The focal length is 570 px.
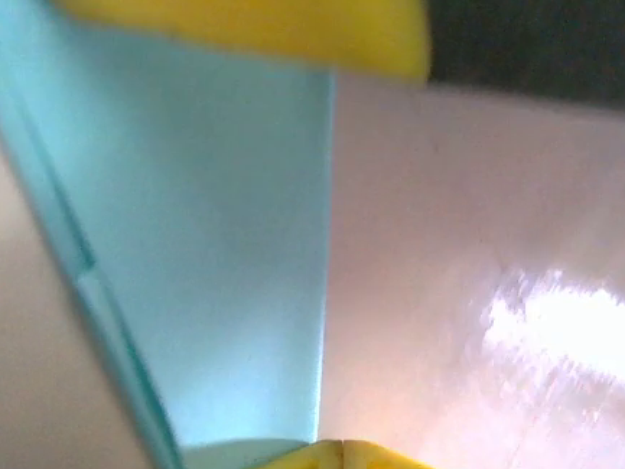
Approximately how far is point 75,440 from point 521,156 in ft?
0.33

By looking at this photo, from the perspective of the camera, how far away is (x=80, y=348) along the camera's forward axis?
0.07 metres

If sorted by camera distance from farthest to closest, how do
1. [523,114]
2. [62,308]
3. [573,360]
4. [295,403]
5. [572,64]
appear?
[573,360], [523,114], [295,403], [62,308], [572,64]

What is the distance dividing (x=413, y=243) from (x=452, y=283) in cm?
1.5

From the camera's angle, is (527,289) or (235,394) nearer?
(235,394)

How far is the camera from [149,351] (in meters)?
0.07

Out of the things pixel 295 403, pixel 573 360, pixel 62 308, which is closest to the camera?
pixel 62 308

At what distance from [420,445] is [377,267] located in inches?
1.56

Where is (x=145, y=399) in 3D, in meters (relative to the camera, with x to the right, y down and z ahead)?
(-0.021, 0.021, 0.071)

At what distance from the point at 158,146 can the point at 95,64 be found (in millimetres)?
11

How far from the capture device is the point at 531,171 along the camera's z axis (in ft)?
0.41

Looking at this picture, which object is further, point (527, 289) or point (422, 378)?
point (527, 289)

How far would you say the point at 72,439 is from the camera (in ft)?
0.22

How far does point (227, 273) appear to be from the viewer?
77mm

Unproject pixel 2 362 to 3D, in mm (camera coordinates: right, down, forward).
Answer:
(-33, 14, 61)

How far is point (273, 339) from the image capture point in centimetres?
8.3

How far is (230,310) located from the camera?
78 millimetres

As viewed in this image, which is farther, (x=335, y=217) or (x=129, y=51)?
(x=335, y=217)

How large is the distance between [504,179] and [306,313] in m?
0.06

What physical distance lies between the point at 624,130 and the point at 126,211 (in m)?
0.14

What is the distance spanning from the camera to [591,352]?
156 millimetres

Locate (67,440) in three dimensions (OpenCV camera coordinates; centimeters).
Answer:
(-2.9, 2.4, 6.6)

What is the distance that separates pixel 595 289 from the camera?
0.502 feet
